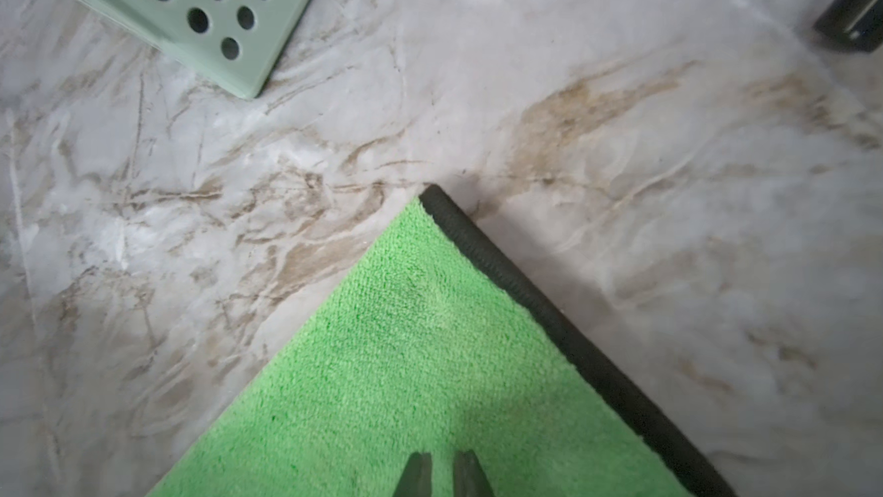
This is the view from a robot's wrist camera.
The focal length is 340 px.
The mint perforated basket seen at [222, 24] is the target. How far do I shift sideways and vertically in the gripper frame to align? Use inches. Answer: The alignment correction needed for the mint perforated basket seen at [222, 24] in the gripper's own frame is 3.8 inches to the left and 4.5 inches up.
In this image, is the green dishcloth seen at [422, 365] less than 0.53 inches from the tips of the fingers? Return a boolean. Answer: False
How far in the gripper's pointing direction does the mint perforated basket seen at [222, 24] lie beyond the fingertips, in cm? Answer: For the fingertips to be even with the mint perforated basket seen at [222, 24], the arm must advance 11.1 centimeters.
